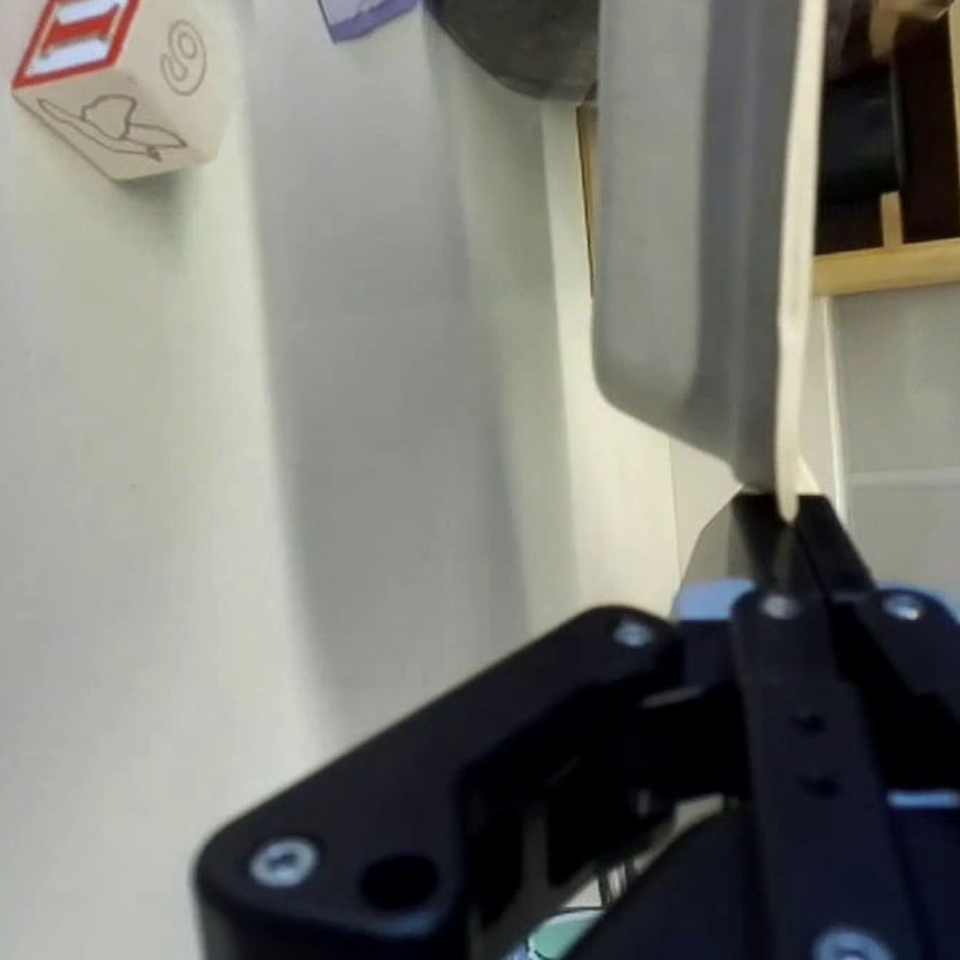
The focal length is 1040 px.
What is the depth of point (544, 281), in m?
0.473
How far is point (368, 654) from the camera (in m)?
0.320
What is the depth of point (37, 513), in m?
0.210
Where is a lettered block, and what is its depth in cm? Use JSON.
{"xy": [122, 77], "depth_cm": 20.6}
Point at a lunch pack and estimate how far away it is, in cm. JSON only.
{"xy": [687, 225], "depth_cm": 16.1}
